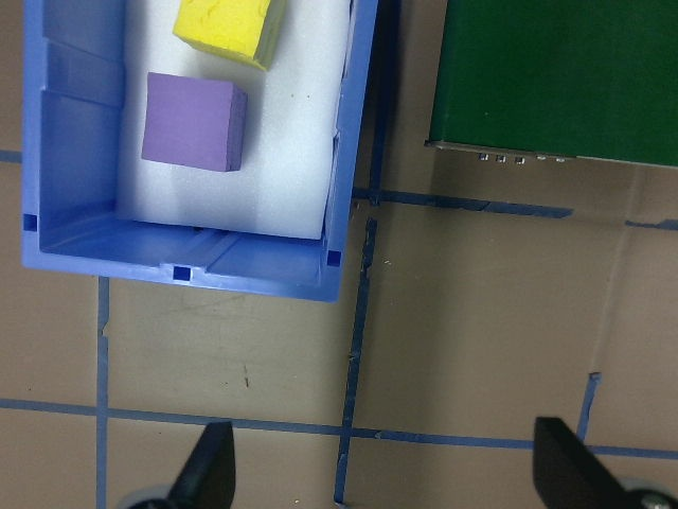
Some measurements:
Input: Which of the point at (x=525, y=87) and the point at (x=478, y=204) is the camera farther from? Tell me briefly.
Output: The point at (x=478, y=204), it's more distant.
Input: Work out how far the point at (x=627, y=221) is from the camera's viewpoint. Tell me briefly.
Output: Around 454 millimeters.
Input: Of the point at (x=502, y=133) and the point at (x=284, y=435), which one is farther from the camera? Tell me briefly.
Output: My answer is the point at (x=284, y=435).
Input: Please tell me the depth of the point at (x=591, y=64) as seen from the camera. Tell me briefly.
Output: It's roughly 360 millimeters from the lens.
